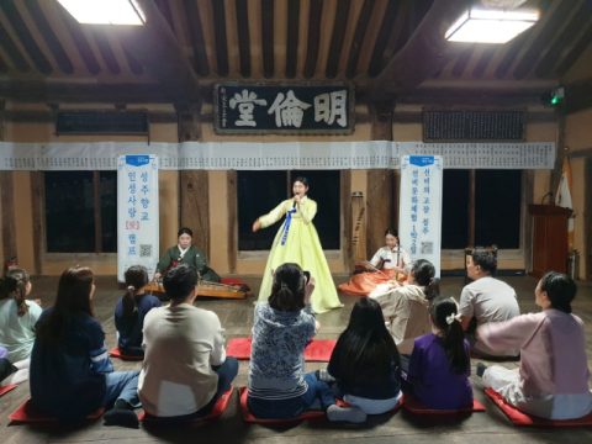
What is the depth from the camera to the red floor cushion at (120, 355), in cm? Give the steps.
Opposite edges: (109, 351), (143, 359)
Actual span across the view ≈ 28.9 cm
Span in the image = √((143 − 109)² + (359 − 351)²) = 35 px
Focal length ≈ 410 px
Distance = focal length × actual span ÷ span in the image = 410 × 28.9 ÷ 35 = 338.5 cm
